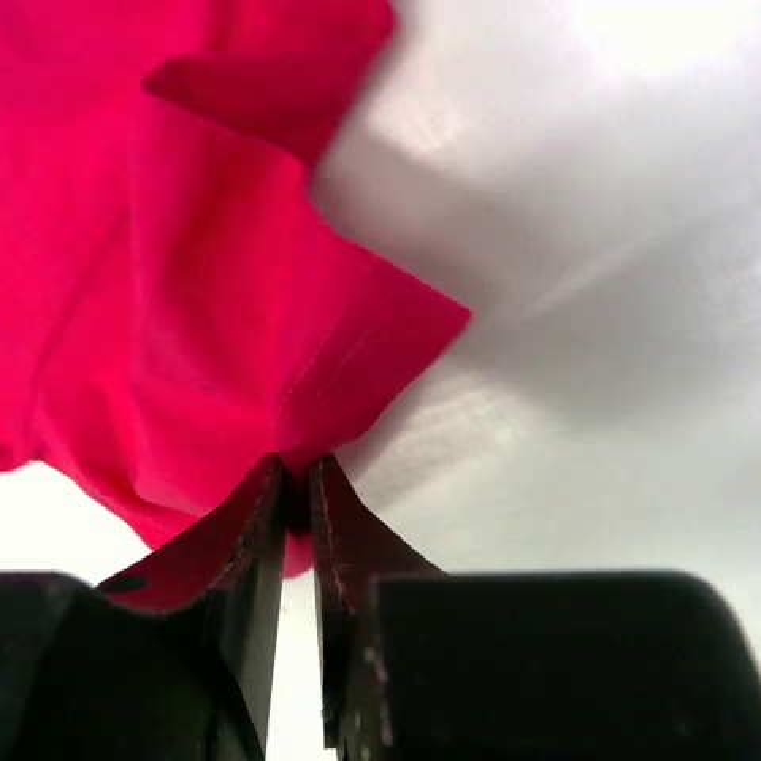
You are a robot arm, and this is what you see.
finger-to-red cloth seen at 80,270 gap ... 0.116 m
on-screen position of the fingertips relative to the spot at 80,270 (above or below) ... below
